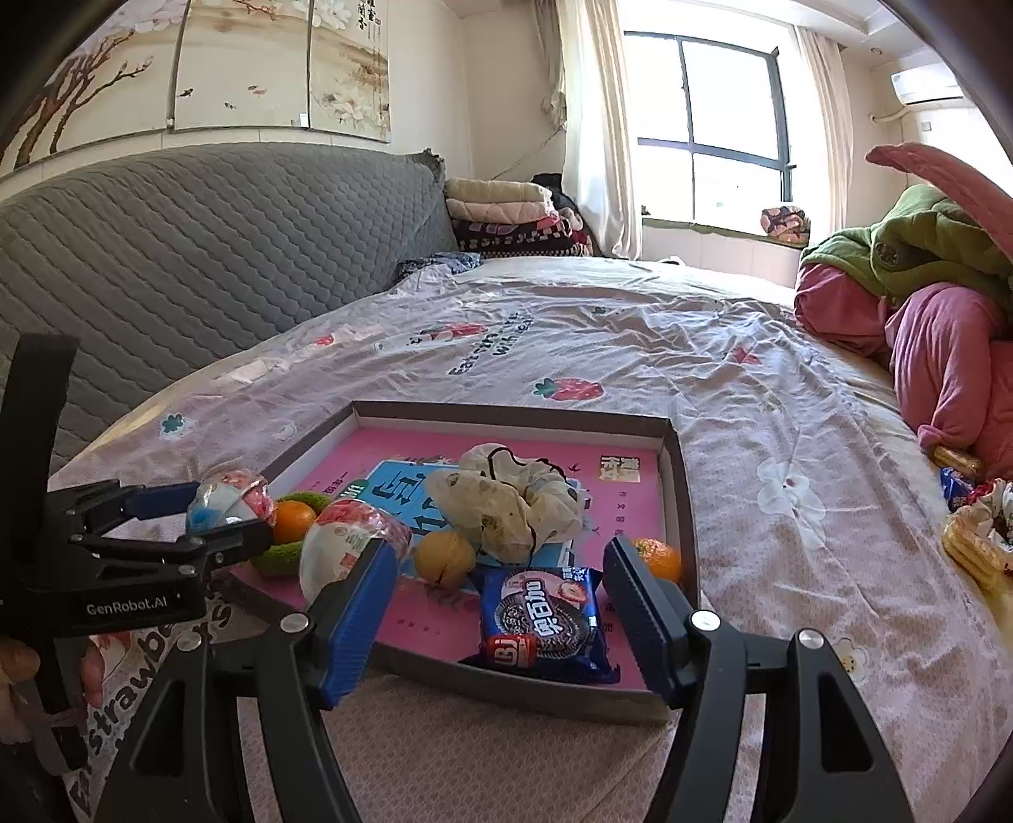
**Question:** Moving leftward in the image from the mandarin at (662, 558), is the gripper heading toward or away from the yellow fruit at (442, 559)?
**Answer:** toward

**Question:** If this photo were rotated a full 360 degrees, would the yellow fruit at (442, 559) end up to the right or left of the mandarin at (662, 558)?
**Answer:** left

